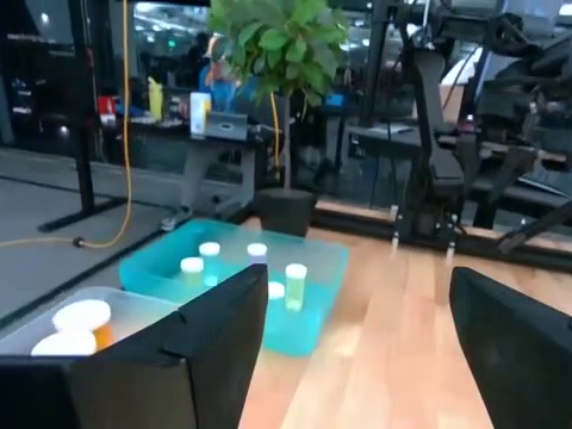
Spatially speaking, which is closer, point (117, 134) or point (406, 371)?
point (406, 371)

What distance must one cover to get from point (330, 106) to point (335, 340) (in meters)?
2.81

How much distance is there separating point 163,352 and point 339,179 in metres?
3.12

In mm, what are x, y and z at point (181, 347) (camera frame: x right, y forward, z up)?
(-17, 64, -22)

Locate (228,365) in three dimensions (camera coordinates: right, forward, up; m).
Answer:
(-0.011, 0.079, -0.030)

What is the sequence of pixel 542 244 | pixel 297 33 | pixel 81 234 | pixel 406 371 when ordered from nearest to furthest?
pixel 406 371 → pixel 297 33 → pixel 542 244 → pixel 81 234

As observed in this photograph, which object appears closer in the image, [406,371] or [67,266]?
[406,371]

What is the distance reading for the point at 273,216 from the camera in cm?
66.2

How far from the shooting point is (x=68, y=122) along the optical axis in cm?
200.9

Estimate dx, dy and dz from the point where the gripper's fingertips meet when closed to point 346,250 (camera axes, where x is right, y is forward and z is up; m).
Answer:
(0.065, 0.439, -0.032)

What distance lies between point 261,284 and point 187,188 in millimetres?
2726

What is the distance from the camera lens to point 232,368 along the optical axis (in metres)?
0.08

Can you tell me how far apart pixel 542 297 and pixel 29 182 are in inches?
137.46

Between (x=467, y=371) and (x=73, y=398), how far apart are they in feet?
1.53

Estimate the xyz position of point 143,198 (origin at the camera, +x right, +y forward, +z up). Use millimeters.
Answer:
(-1055, 3003, 120)

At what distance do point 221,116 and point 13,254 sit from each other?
4.233ft

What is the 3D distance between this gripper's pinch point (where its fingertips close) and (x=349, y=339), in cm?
38.2

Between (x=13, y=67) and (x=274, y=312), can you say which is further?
(x=13, y=67)

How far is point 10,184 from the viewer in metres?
3.06

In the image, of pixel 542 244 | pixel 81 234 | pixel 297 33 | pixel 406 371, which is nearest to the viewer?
pixel 406 371

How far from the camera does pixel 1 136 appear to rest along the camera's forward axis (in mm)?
3783

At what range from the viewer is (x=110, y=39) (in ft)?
9.92

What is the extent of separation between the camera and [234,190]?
2975 mm

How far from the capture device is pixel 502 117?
473mm

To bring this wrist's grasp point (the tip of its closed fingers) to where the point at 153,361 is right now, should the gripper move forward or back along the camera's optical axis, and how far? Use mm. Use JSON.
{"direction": "back", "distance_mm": 48}

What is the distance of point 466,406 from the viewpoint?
37.0 cm

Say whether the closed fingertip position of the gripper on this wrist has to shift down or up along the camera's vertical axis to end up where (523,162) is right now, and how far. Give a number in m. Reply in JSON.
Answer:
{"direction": "up", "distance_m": 0.089}
